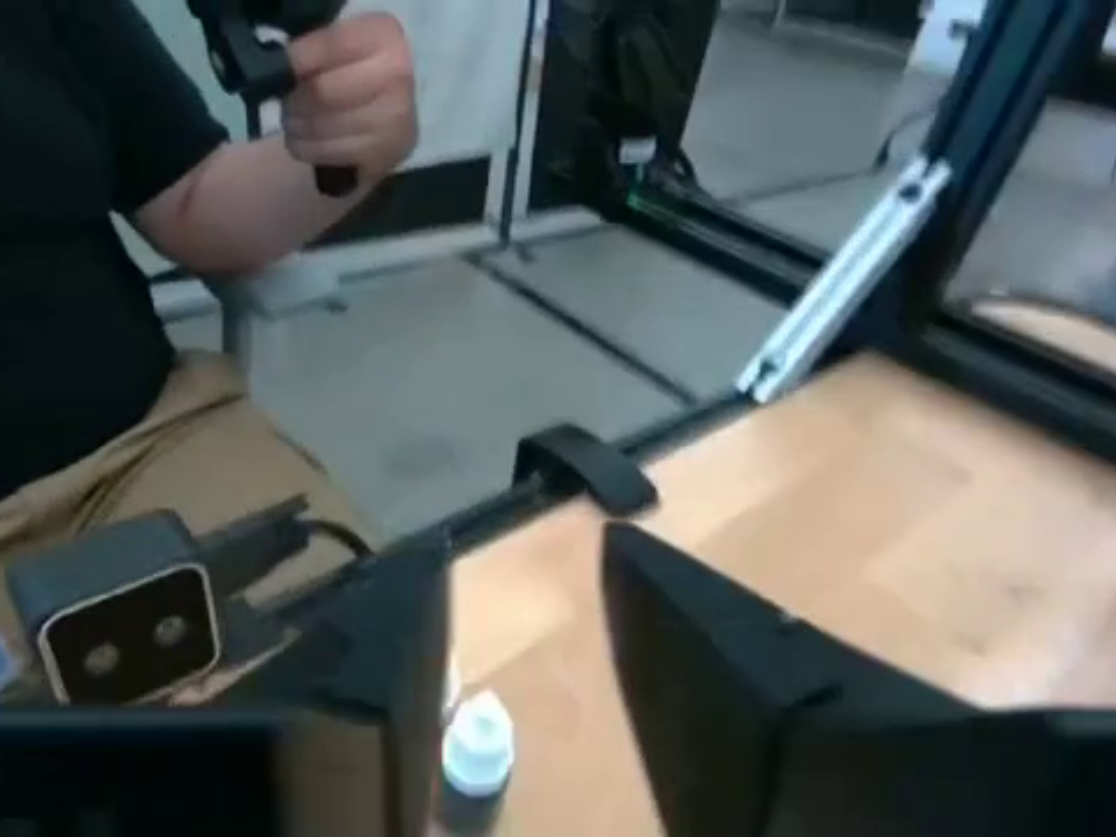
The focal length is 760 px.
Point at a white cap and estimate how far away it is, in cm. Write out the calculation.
Position in the image: (480, 733)
Edges: (478, 694), (478, 796)
Span in pixels = 796 - 694 = 102 px
Actual span: about 2.5 cm
Depth = focal length * actual span / span in pixels = 760 * 2.5 / 102 = 18.6 cm
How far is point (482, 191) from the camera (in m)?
2.435
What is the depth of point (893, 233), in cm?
38.3
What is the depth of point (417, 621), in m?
0.074
